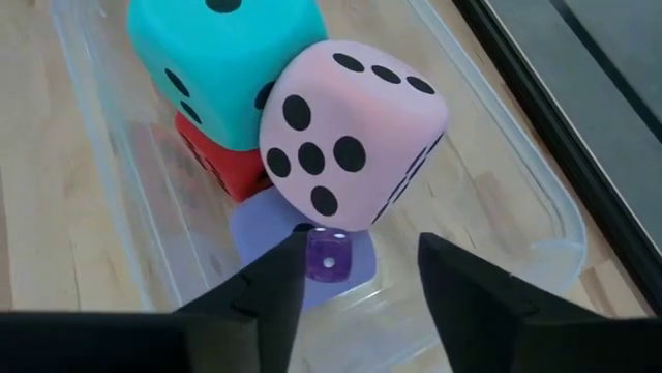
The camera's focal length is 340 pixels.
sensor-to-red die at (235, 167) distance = 221 mm
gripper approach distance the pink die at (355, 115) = 54 mm
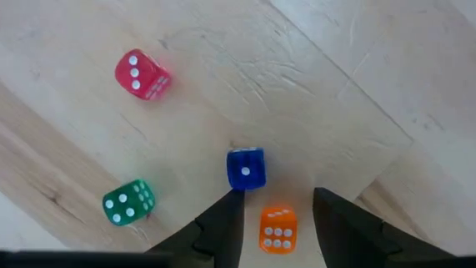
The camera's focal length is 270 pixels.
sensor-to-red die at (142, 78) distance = 95 mm
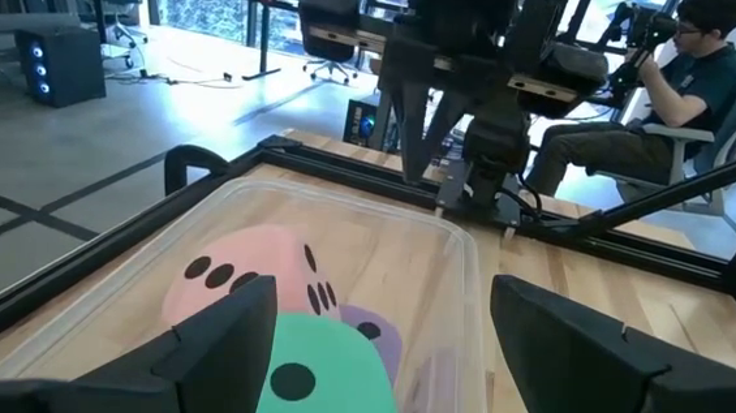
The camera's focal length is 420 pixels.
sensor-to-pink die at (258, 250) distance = 230 mm
